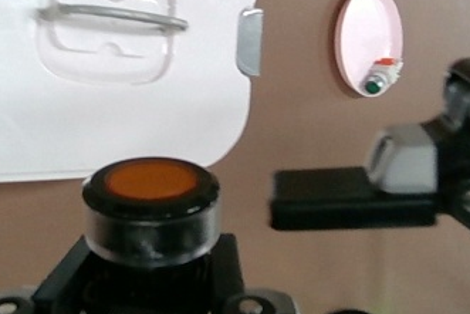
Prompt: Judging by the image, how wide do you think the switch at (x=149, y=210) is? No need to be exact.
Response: 1 in

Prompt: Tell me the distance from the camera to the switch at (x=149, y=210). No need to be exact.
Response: 5 in

